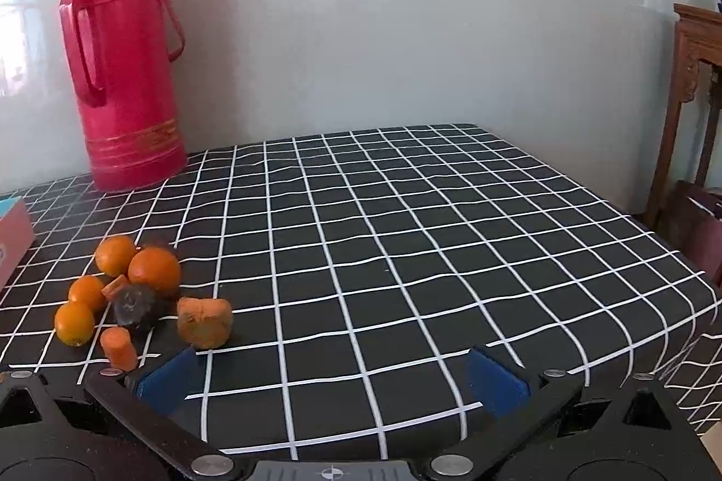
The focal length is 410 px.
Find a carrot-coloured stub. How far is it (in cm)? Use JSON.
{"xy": [203, 319], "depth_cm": 23.3}
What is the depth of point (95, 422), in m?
0.074
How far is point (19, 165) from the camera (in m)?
0.566
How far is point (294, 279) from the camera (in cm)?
31.1
